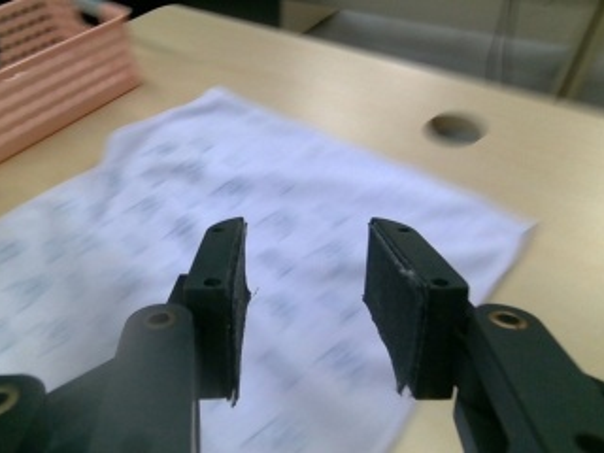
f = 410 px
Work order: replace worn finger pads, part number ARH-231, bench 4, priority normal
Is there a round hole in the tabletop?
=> Yes, there is.
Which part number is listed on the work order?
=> ARH-231
quick q: the spot at pixel (378, 138) farther from cam than the spot at pixel (206, 285)? Answer yes or no.
=> yes
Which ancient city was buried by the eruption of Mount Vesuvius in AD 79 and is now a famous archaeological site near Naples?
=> Pompeii
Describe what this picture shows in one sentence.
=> A dark two-fingered gripper is held open above a pale cloth with a faint bluish-grey pattern on a light wood-coloured table, with part of a pink basket at the upper left.
